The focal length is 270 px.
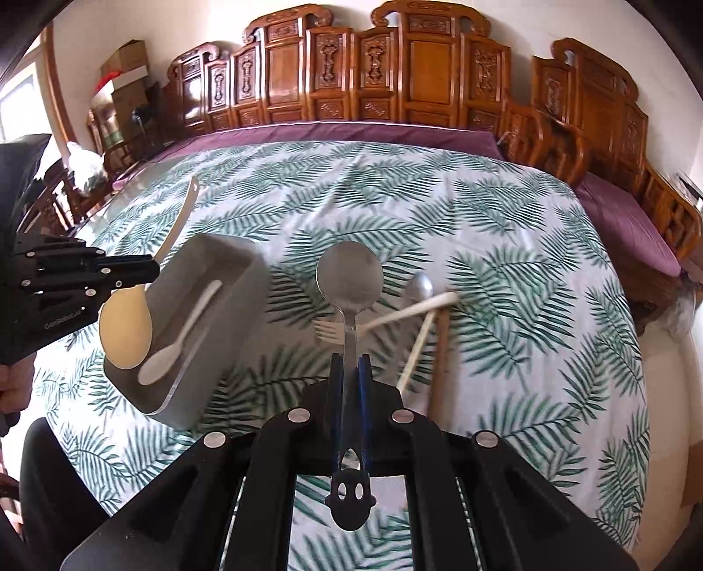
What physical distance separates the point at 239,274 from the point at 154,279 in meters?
0.145

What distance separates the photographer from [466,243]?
325mm

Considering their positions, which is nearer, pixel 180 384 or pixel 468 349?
pixel 180 384

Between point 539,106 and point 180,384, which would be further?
point 539,106

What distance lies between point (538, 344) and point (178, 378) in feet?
1.107

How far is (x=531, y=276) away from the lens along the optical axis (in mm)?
285

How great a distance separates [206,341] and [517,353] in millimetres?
289

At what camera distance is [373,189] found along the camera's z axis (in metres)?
0.415

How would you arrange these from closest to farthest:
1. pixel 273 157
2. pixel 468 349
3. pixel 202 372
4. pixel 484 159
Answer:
pixel 202 372
pixel 468 349
pixel 484 159
pixel 273 157

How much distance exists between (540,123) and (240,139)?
1196 mm

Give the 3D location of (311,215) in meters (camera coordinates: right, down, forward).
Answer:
(-0.056, -0.119, 0.382)

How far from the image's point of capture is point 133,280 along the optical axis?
143 mm

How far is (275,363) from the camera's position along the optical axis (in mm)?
243

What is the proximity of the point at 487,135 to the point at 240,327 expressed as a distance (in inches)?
44.95

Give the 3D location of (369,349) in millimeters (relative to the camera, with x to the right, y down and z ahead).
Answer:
(18, 49, 246)

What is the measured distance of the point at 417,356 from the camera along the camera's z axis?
0.758 feet

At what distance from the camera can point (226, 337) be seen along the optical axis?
231 mm

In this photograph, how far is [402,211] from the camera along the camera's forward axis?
37.4 centimetres

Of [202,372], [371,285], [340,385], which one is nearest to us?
[340,385]

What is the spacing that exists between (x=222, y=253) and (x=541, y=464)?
410 millimetres

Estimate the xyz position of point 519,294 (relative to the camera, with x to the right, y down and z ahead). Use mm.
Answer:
(195, -2, 270)

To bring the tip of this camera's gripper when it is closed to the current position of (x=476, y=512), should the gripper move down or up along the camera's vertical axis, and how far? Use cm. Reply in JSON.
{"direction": "down", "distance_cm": 2.1}

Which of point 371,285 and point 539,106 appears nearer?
point 371,285

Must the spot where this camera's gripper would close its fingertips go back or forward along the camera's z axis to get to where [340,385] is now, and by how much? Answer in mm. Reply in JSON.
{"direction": "back", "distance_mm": 33}

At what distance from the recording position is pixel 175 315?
28.2 cm

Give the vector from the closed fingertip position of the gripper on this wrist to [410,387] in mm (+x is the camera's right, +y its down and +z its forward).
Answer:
(51, 41, 91)

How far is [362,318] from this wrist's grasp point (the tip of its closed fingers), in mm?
139
